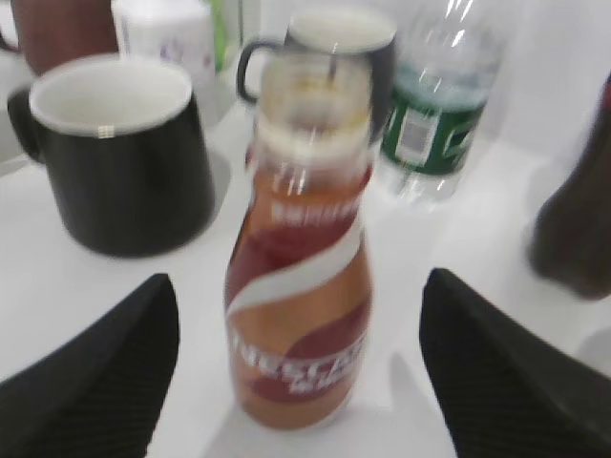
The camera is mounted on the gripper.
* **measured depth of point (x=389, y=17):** 0.391 m
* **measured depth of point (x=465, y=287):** 0.107 m
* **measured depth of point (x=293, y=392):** 0.169 m
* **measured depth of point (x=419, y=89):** 0.271 m
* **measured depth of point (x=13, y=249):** 0.268 m
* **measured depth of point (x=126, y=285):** 0.253 m
